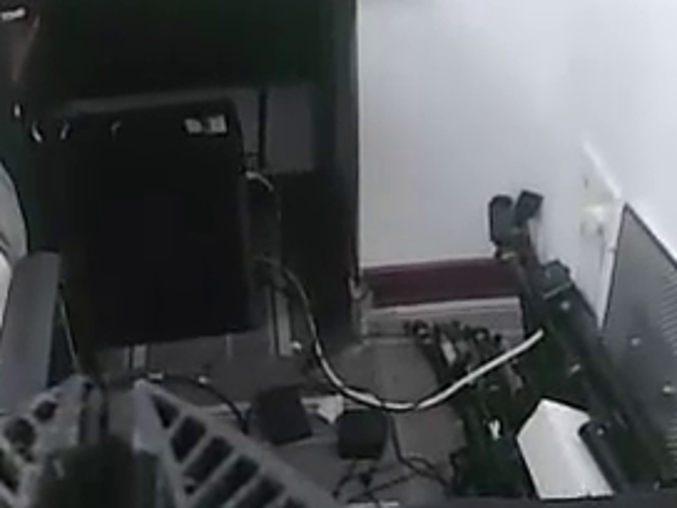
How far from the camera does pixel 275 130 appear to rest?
53.40 inches

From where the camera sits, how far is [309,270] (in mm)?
1473

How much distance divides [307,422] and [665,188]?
466 millimetres

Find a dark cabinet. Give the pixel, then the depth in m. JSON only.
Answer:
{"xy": [170, 205], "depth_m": 1.345}

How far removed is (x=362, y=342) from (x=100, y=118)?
44.0 cm

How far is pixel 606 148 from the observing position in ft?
3.99

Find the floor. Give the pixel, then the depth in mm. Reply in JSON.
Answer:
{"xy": [421, 434], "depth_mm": 1287}

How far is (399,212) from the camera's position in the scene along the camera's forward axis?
150.7 centimetres

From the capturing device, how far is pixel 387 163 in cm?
147.3

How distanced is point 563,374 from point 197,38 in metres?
0.54

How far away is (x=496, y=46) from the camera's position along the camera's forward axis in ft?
4.54

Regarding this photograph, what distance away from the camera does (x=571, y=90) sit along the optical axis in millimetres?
1286

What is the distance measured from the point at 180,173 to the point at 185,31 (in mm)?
169

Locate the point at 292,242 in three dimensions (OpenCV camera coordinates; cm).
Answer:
(-5.9, -1.4, 145.3)

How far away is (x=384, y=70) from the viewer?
1415 millimetres

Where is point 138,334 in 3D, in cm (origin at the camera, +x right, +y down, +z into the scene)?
(-25.5, 10.4, 142.6)
